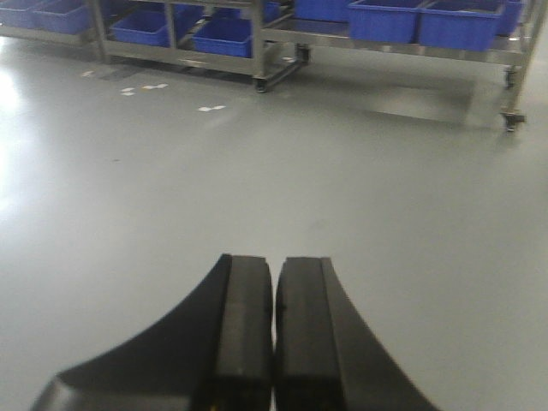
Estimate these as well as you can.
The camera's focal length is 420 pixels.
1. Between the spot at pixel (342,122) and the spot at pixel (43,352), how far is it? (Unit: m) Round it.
1.8
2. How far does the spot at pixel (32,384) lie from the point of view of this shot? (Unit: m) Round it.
1.0
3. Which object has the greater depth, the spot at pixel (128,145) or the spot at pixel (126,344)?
spot at pixel (128,145)
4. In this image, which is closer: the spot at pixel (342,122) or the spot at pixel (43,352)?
spot at pixel (43,352)
